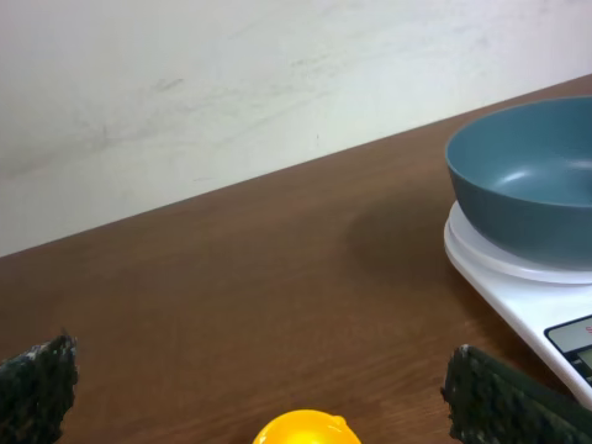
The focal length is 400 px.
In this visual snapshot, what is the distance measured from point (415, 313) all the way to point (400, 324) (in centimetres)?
1.6

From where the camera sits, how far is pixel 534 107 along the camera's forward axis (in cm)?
35.2

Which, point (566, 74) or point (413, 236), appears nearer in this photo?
point (413, 236)

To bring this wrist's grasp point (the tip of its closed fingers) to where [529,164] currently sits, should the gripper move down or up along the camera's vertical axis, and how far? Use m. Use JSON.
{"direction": "up", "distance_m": 0.084}

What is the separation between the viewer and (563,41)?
622 mm

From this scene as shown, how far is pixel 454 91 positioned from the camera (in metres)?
0.625

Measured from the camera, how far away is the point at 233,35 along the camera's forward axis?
0.526 m

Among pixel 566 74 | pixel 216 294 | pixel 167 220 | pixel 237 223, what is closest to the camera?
pixel 216 294

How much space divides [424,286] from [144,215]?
43.9cm

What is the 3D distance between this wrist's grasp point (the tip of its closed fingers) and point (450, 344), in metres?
0.234

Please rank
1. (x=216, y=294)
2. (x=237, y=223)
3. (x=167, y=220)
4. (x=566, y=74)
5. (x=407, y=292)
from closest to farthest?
(x=407, y=292) → (x=216, y=294) → (x=237, y=223) → (x=167, y=220) → (x=566, y=74)

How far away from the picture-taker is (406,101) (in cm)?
61.8

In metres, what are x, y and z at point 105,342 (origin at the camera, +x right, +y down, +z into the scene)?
(-0.186, 0.117, 0.377)

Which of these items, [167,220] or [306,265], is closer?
[306,265]

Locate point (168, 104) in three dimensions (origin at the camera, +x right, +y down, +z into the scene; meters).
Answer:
(-0.179, -0.165, 0.549)

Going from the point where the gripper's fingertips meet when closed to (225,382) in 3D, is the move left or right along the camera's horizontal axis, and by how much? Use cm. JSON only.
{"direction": "left", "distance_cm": 4.7}

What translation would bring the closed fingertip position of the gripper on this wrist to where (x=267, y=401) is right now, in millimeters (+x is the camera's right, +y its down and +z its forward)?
(-13, 94, 188)

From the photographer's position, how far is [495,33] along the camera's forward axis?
59.6cm

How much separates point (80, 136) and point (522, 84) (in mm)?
669

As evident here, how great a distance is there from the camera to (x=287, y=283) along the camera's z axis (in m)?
0.389

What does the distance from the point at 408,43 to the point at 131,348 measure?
0.530 m

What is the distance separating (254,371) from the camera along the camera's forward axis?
30.7cm

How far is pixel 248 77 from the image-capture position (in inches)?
21.81

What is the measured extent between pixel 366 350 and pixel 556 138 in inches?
9.58

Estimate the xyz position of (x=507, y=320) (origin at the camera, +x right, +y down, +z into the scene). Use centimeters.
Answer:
(14.4, 6.7, 28.3)

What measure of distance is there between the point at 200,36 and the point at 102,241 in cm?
31.8

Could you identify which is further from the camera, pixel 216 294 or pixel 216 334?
pixel 216 294
